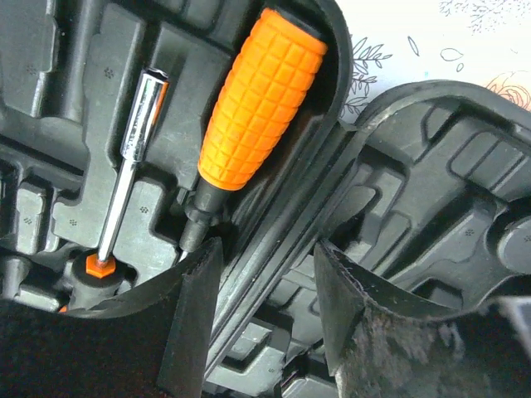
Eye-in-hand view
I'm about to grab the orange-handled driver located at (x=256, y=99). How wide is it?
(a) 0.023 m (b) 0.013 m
a
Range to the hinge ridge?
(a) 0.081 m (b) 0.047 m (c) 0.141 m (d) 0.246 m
c
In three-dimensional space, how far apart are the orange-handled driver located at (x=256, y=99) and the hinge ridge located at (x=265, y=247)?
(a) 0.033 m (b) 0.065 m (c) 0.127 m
b
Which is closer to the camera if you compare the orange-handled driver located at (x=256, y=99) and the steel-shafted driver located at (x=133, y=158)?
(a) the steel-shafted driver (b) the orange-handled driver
b
